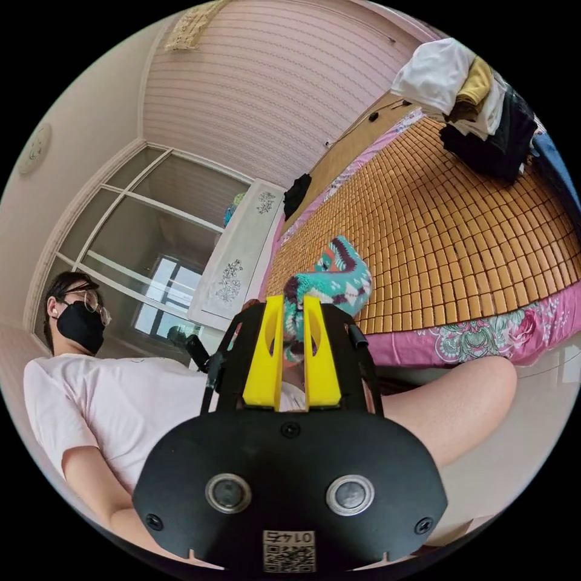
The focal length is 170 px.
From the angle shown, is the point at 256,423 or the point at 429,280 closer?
the point at 256,423

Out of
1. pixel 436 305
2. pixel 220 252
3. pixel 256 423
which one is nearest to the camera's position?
pixel 256 423

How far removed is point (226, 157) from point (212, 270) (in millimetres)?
1391

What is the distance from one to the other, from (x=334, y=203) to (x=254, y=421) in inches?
36.23

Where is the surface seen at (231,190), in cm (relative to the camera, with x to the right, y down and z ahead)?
(-69.4, -120.7, 166.6)

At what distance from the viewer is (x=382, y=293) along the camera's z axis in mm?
372

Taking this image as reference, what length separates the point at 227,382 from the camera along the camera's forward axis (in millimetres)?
63

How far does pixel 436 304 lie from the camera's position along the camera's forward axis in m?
0.24

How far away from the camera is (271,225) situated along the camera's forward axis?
161.0 cm

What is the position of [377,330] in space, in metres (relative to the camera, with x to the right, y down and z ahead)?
(0.190, 0.077, 0.345)

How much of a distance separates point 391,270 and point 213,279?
4.286 ft

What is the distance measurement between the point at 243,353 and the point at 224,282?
1.39 meters

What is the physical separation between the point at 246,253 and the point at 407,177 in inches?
52.38

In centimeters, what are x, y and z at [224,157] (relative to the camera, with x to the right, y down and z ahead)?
(-78.2, -159.6, 148.6)

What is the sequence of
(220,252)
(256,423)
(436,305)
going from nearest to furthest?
(256,423)
(436,305)
(220,252)

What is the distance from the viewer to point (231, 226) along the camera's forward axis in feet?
4.81

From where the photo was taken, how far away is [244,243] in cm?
147.6

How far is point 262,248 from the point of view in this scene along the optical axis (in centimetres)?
152.8

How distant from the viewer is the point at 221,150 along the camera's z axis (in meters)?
1.42

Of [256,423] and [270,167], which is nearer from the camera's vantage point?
[256,423]

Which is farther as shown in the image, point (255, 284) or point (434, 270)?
point (255, 284)

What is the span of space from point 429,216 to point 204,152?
2290 millimetres

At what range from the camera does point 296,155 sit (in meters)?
1.43
